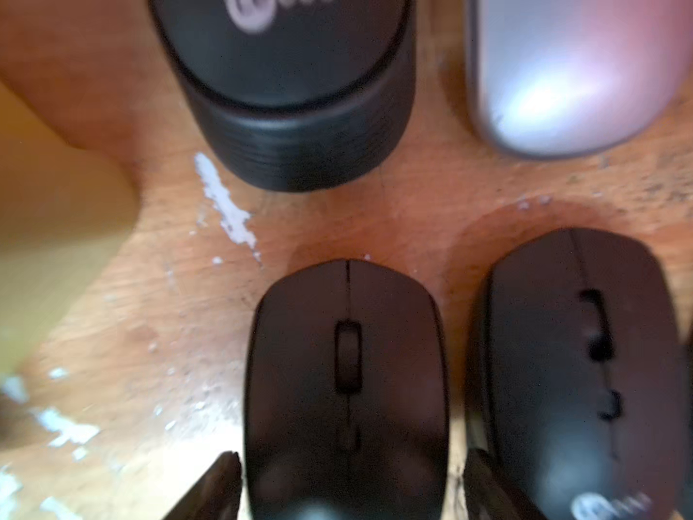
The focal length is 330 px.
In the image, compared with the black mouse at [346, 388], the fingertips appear lower.
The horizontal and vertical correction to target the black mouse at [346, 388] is 0.3 centimetres to the left and 2.9 centimetres up.
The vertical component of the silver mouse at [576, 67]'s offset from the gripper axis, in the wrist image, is 9.6 centimetres up.
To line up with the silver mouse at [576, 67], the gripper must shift right.
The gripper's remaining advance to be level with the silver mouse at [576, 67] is 2.8 centimetres.
